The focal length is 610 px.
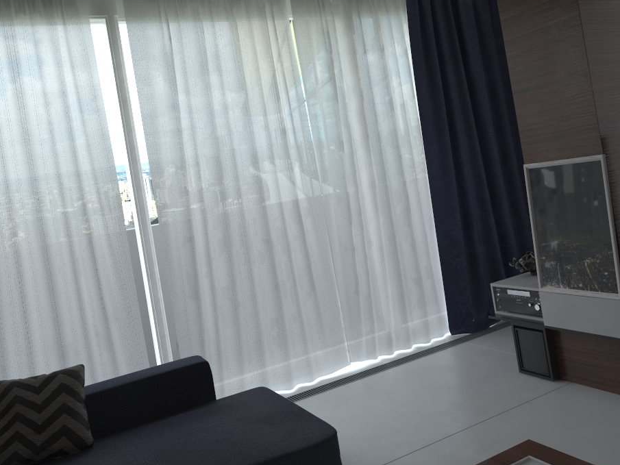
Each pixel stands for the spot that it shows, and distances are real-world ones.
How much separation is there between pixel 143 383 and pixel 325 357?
4.71ft

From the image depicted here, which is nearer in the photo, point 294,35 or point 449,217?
point 294,35

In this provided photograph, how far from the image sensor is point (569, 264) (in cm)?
316

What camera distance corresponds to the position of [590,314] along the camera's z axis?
10.1ft

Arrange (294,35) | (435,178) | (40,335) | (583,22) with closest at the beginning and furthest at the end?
(583,22) → (40,335) → (294,35) → (435,178)

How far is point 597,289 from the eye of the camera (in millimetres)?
3038

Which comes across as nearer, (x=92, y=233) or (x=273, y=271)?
(x=92, y=233)

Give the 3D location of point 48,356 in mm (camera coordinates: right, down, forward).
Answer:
(-1443, 679, 3422)

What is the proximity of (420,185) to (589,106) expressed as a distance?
1.72 metres

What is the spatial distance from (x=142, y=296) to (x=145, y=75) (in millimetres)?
1330

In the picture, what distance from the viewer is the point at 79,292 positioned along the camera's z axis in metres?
3.44

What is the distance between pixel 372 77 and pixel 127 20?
1760mm

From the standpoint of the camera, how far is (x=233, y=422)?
2.74 meters

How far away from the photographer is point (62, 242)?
135 inches

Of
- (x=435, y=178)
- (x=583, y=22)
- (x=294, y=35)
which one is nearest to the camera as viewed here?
(x=583, y=22)

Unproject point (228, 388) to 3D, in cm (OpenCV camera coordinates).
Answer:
(-50, 96, 384)

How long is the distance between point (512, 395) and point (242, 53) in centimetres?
261

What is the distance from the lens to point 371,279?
4.32 metres

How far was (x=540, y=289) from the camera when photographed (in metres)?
3.35

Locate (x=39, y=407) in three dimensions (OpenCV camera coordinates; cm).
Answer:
(-115, 74, 266)

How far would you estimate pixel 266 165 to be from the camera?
394 centimetres

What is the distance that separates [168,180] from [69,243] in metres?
0.66
